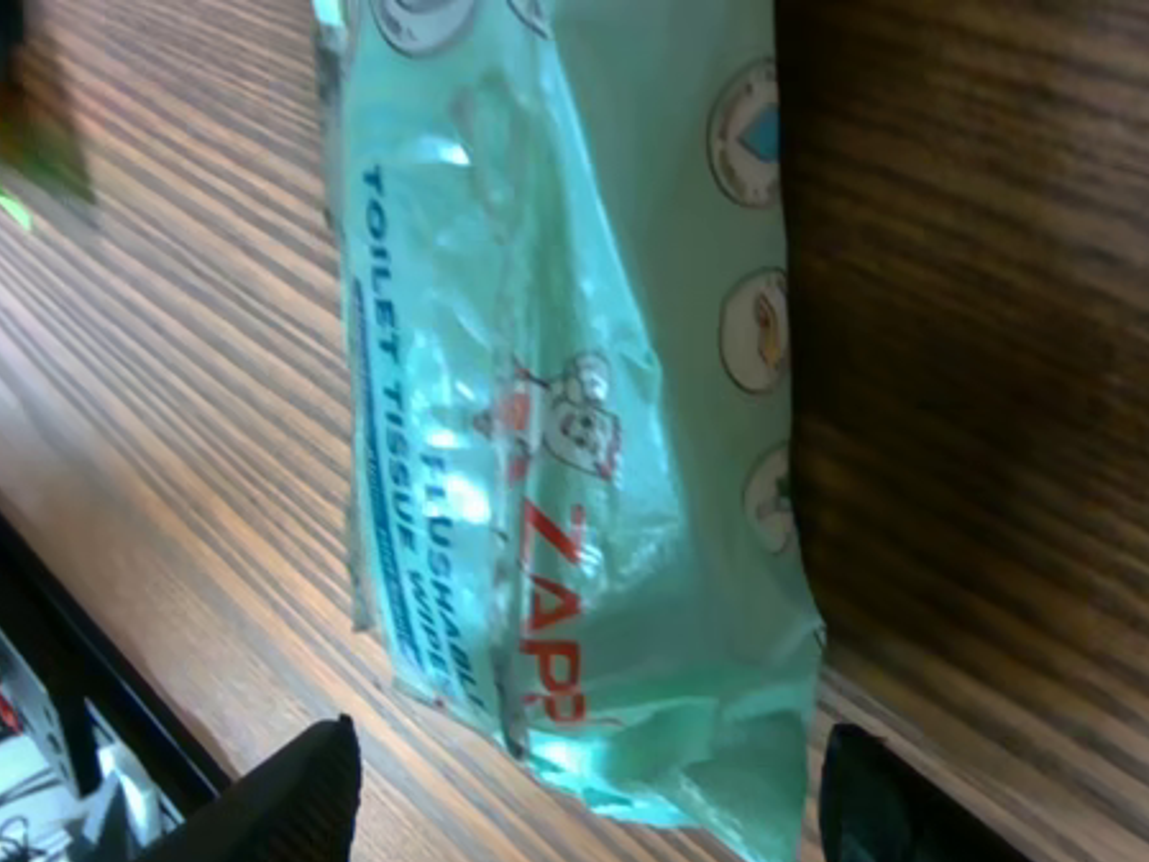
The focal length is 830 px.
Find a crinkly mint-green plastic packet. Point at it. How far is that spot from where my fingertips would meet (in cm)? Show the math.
Where the fingertips would meet: pixel (586, 763), depth ≈ 9.5 cm
Crinkly mint-green plastic packet: pixel (587, 599), depth ≈ 7.8 cm
Ahead = object depth - fingertip depth = 7.8 - 9.5 = -1.7 cm
Right of the fingertips ≈ 0.0 cm
Down from the fingertips ≈ -2.2 cm
Distance = √(ahead² + right² + down²) = √((-1.7)² + 0.0² + (-2.2)²) = 2.8 cm
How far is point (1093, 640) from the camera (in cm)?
8.3
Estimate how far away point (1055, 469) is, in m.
0.080
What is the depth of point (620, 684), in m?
0.080
